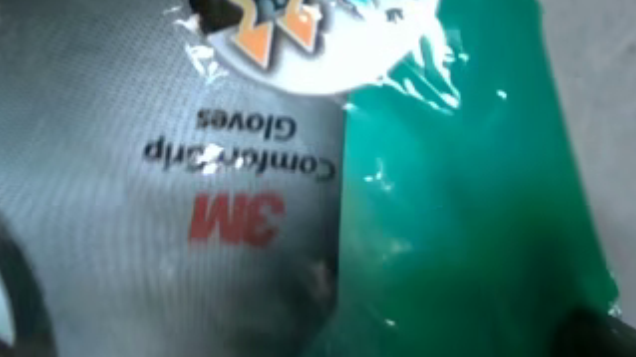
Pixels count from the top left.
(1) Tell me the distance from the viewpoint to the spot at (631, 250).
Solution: 0.108 m
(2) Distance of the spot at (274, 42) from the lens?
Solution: 0.089 m
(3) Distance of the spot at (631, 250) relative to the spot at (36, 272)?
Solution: 0.089 m
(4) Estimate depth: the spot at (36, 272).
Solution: 0.088 m
